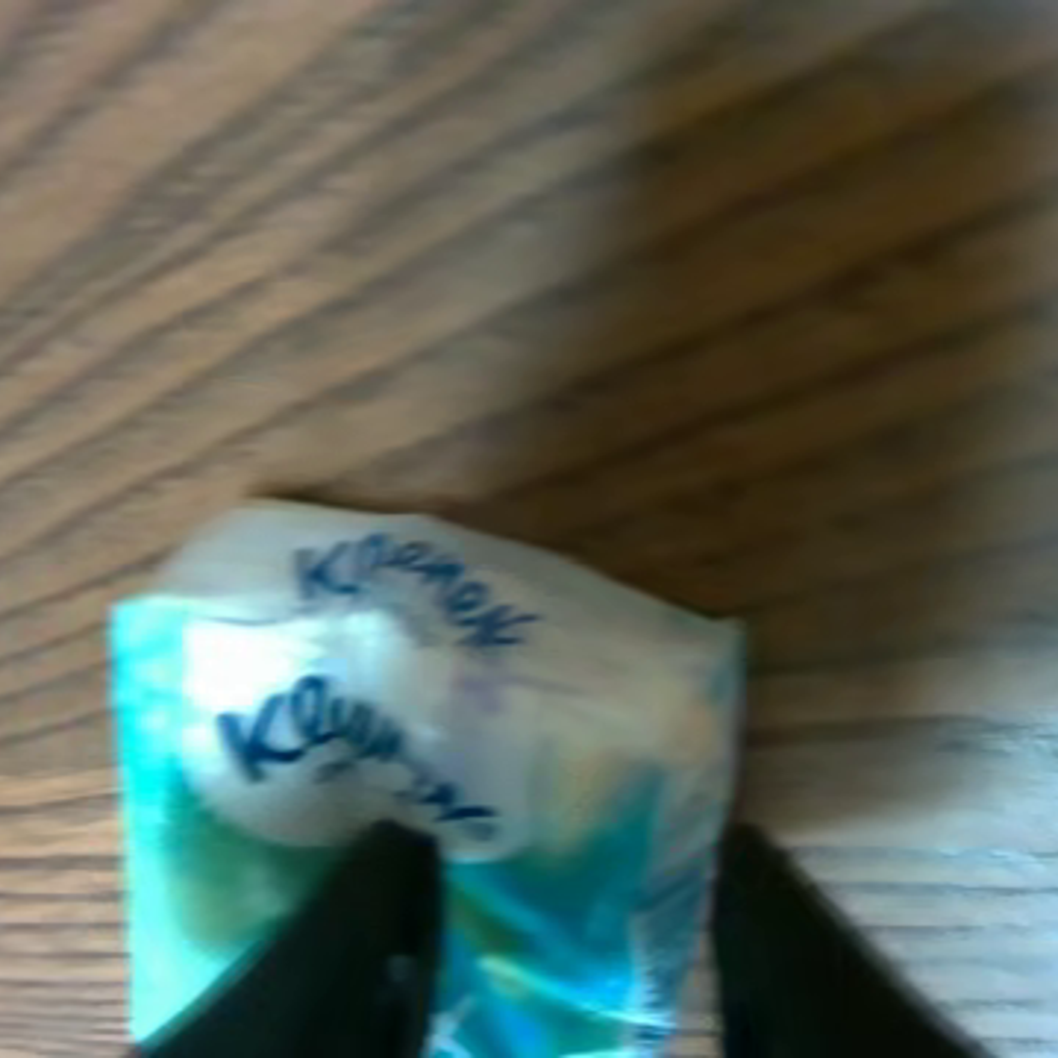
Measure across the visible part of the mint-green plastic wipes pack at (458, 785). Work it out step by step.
Real size ≈ 6.0 cm
Edge pixels: (122, 765), (726, 801)
Size in pixels = √((726 - 122)² + (801 - 765)²) = 605 px
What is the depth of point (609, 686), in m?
0.084
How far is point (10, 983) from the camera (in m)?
0.151
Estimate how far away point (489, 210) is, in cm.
8.1
